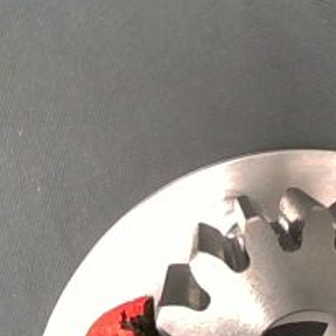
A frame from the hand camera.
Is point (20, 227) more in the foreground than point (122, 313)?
Nope.

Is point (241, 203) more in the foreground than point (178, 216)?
Yep.

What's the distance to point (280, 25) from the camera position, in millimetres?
166 mm.

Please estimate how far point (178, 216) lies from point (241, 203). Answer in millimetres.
31 mm.

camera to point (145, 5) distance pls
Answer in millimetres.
165 mm.

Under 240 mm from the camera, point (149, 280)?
Yep.

